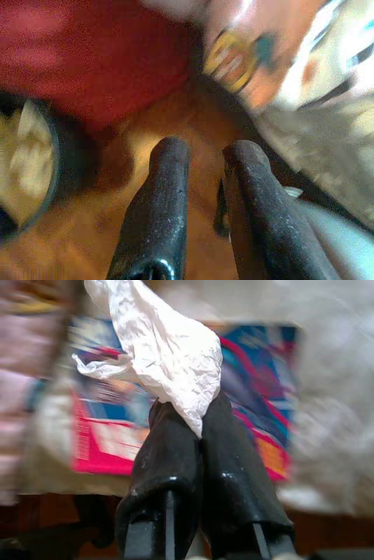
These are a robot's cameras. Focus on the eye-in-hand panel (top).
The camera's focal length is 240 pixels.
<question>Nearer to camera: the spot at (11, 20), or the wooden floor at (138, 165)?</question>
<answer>the spot at (11, 20)</answer>
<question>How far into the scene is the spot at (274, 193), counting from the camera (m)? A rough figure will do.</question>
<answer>around 0.06 m</answer>
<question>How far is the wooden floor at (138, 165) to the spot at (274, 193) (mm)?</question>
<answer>around 646 mm</answer>
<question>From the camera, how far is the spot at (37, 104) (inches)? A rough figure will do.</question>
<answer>around 17 in</answer>
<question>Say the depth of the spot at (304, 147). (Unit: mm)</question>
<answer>around 392 mm</answer>
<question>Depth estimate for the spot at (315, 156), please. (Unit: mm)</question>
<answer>around 390 mm</answer>
